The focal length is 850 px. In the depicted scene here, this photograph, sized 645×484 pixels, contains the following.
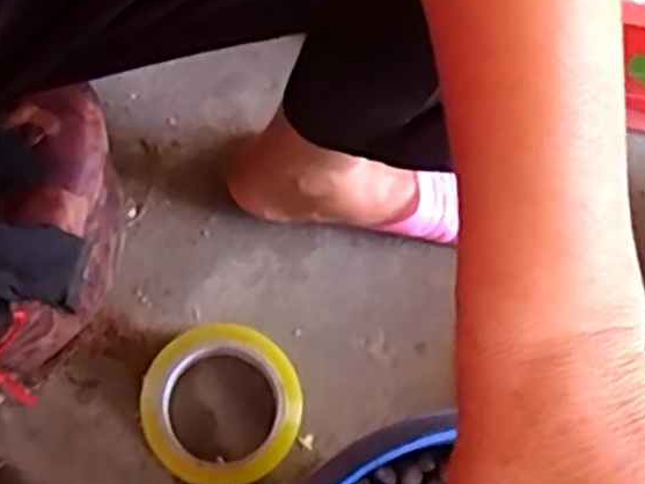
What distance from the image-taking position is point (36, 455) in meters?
0.602

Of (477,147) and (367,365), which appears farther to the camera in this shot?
(367,365)

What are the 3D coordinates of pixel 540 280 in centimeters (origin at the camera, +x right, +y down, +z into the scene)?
(5.6, 1.0, 22.6)

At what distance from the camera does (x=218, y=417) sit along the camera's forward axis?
621 mm

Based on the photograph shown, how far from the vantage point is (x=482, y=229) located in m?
0.233

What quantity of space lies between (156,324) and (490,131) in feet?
1.472

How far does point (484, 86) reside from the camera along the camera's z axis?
0.757 feet

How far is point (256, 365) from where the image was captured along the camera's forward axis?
0.630m

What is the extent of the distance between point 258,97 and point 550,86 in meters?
0.486

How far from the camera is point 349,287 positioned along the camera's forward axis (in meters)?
0.661

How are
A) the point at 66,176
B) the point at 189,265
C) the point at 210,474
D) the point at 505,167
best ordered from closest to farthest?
the point at 505,167
the point at 66,176
the point at 210,474
the point at 189,265

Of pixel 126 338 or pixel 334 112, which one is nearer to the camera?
pixel 334 112

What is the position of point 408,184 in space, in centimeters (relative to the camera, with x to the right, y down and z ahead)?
(6.1, -4.1, 61.9)

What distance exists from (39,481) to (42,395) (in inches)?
2.42

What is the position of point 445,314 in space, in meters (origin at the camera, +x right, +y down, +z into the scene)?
(0.093, 0.055, 0.657)

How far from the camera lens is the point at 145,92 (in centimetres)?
68.0

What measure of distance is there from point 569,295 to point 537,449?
41mm

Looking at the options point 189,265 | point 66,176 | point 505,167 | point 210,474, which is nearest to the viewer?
point 505,167

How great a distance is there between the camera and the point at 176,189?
665mm

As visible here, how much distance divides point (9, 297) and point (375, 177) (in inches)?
10.53

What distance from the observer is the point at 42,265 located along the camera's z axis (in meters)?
0.458

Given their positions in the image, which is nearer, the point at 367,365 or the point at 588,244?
the point at 588,244

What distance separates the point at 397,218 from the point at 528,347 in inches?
15.59
